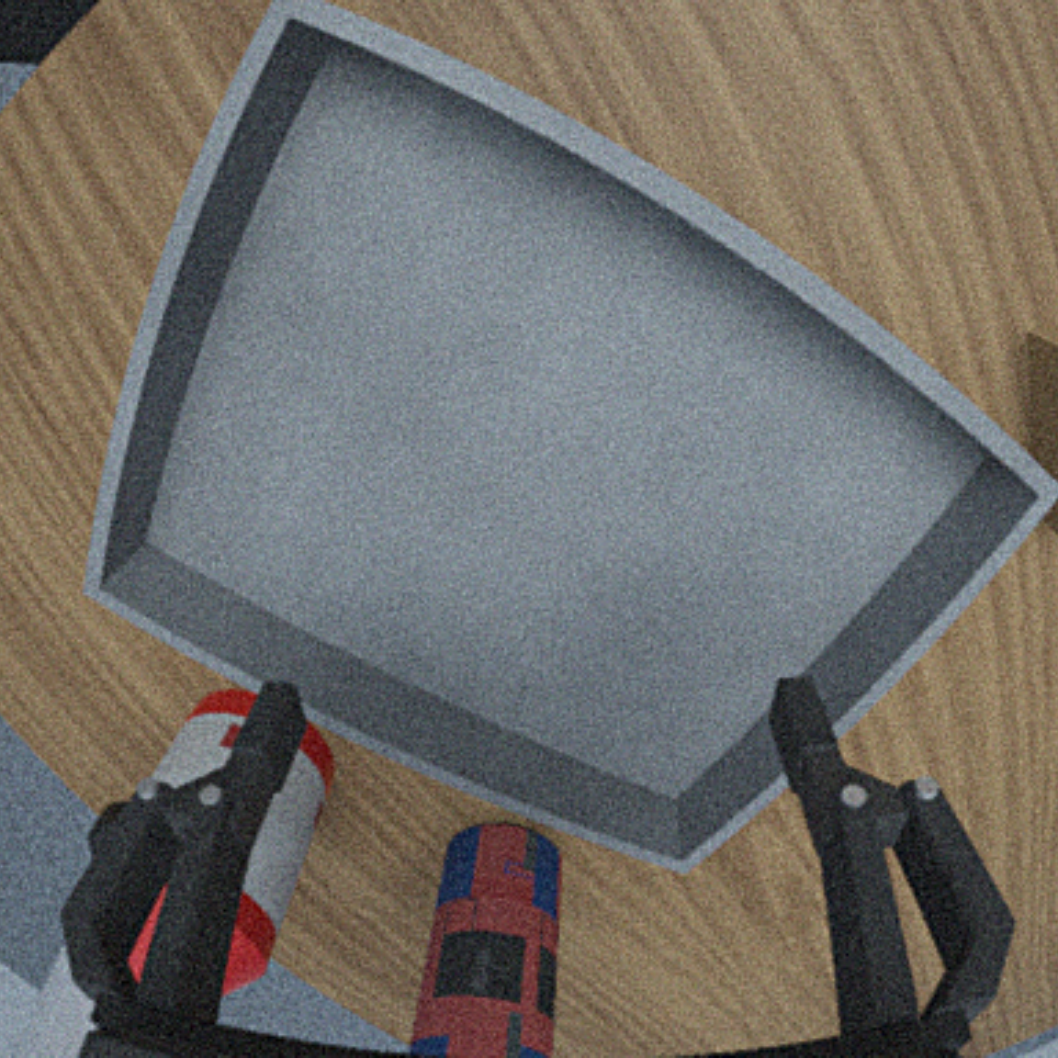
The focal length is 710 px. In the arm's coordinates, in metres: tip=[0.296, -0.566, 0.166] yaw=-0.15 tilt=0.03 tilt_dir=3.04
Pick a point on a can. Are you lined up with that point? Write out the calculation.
Can: at (491, 949)
Spot straight below the gripper: (551, 538)
Offset right in the image ≈ -0.025 m
Offset up in the image ≈ -0.138 m
Image right, in the arm's axes = (cos(yaw), sin(yaw)) = (cos(-0.15), sin(-0.15)) = (0.989, -0.149)
Image up, in the arm's axes = (-sin(yaw), cos(yaw)) = (0.149, 0.989)
Move = offset right * image right + offset up * image up = -0.025 * (0.989, -0.149) + (-0.138) * (0.149, 0.989) = (-0.045, -0.133) m
New position = tip + move = (0.296, -0.566) + (-0.045, -0.133) = (0.251, -0.699) m
Length of the move = sqrt((-0.045)^2 + (-0.133)^2) = 0.140 m
Lined up (within 0.02 m)? 0.140 >= 0.02, so no
